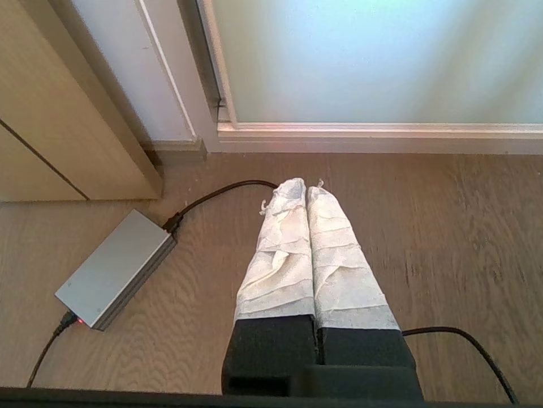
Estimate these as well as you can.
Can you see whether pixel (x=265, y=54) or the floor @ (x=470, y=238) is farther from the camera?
The floor @ (x=470, y=238) is farther.

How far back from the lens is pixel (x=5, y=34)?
Maybe 40.5 centimetres.

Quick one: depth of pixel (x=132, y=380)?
Maybe 66.0 centimetres.

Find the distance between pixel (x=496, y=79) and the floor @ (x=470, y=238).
I'd say 30.7 centimetres.

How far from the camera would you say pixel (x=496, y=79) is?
Its depth is about 65.5 centimetres.

